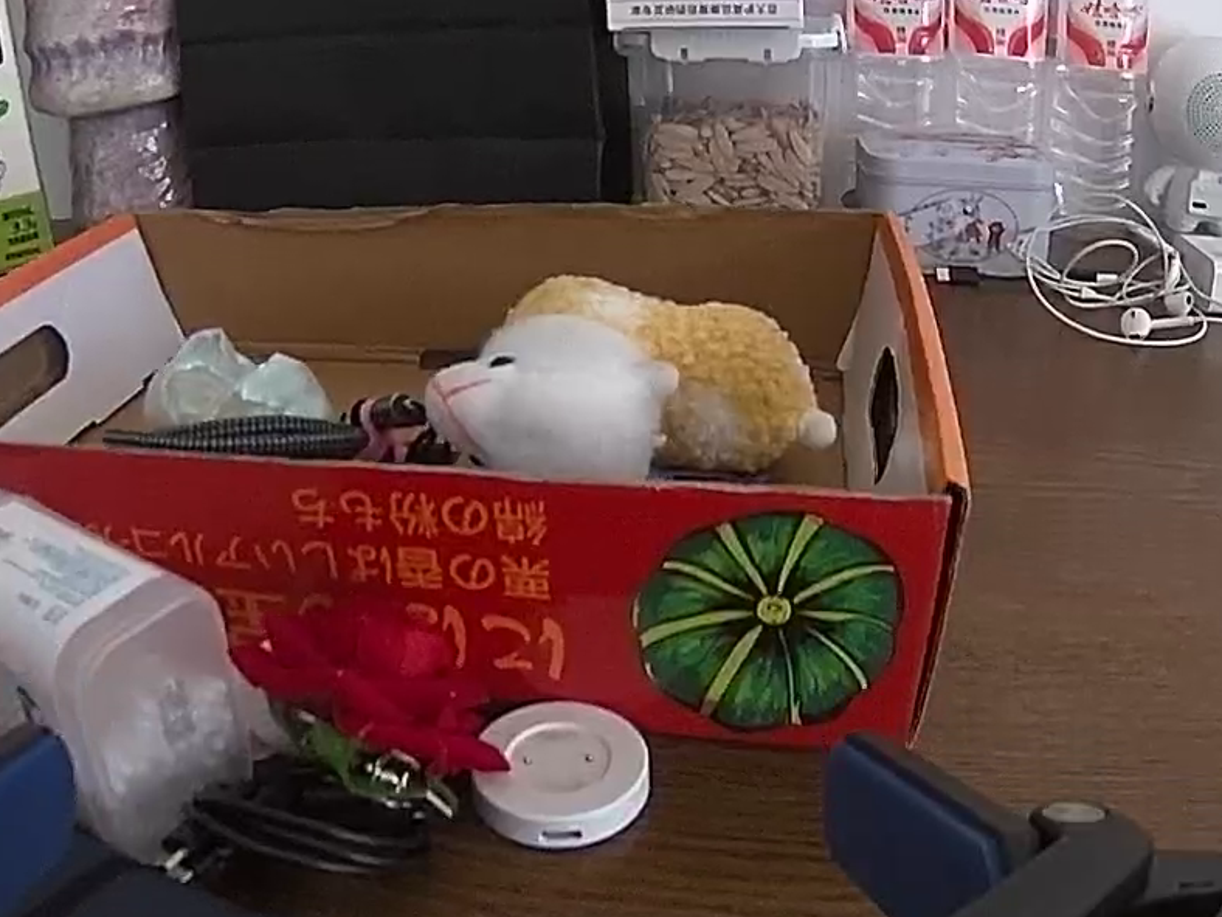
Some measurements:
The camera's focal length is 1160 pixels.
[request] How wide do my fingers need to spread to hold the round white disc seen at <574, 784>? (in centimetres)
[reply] I'd put it at 3.8 cm.
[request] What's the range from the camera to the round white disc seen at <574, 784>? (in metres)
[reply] Around 0.246 m.
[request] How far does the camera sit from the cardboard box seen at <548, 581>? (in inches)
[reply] Close to 10.0 in.
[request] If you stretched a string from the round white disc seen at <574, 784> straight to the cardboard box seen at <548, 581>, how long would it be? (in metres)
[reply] Close to 0.045 m.
